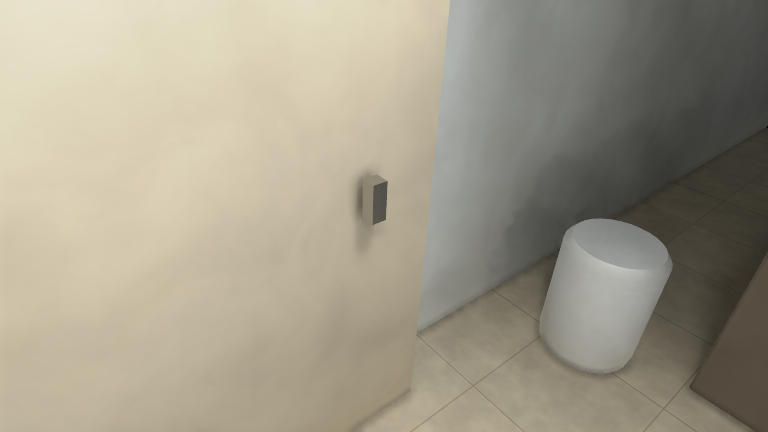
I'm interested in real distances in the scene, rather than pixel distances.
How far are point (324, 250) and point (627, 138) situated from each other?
8.156 feet

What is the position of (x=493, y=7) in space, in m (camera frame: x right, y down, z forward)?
(0.407, -0.775, 1.717)

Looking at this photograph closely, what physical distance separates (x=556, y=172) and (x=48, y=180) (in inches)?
93.37

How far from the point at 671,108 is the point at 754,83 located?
1787mm

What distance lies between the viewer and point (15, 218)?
83.6 cm

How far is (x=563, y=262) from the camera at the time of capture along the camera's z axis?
6.991ft

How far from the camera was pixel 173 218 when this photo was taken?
102.5cm

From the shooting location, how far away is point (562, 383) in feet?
7.113

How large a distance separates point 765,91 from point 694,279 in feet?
10.066

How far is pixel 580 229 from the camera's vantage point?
7.095ft

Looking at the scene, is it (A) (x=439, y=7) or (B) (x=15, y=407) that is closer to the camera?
(B) (x=15, y=407)

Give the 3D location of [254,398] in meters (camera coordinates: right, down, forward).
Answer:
(-0.409, 0.576, 1.457)

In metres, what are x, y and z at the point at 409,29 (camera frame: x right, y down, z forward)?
(0.067, -0.487, 1.204)

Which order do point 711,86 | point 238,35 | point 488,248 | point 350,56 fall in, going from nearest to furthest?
point 238,35
point 350,56
point 488,248
point 711,86

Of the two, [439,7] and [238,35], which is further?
[439,7]

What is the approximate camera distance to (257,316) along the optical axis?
131.2 cm

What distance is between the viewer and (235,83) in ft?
3.214

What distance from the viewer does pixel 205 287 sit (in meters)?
1.158

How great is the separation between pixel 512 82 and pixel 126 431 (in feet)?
6.050

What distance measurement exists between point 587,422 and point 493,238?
956mm

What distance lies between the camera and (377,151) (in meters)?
1.323

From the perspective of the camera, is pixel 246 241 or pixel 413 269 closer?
pixel 246 241

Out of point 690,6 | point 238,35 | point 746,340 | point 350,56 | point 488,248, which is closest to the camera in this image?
point 238,35
